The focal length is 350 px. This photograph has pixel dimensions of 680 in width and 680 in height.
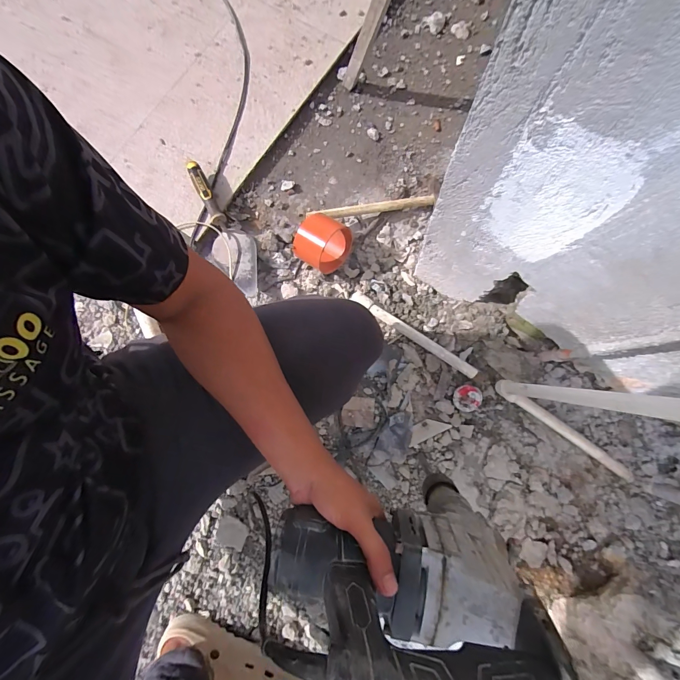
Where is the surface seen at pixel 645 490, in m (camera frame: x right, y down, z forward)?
(0.517, 0.255, 0.589)

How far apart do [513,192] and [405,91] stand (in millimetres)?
651

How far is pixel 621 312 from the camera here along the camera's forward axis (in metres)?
0.430

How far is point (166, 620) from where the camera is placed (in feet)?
2.186

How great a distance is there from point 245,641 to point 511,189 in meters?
0.842

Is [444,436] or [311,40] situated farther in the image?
[311,40]

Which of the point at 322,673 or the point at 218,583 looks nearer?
the point at 322,673

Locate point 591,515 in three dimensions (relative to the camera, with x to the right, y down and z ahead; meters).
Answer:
(0.446, 0.312, 0.615)

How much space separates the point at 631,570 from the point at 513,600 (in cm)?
43.7

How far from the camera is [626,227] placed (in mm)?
326

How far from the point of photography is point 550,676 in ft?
0.775

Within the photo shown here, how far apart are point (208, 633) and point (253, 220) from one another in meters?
0.836

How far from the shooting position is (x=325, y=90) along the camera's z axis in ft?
2.801

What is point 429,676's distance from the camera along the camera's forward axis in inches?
8.97

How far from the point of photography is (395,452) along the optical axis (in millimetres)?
708

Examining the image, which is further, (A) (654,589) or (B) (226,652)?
(B) (226,652)

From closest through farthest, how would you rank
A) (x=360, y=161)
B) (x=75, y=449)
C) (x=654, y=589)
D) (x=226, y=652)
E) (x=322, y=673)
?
(x=322, y=673) < (x=75, y=449) < (x=654, y=589) < (x=226, y=652) < (x=360, y=161)

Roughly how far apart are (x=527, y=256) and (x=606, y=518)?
49.4 cm

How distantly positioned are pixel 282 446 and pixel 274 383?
6.9 centimetres

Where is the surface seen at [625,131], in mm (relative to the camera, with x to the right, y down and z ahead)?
(212, -155, 258)

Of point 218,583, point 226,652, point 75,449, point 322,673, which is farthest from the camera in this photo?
point 218,583

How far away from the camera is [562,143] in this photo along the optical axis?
0.298 metres

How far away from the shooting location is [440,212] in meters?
0.505
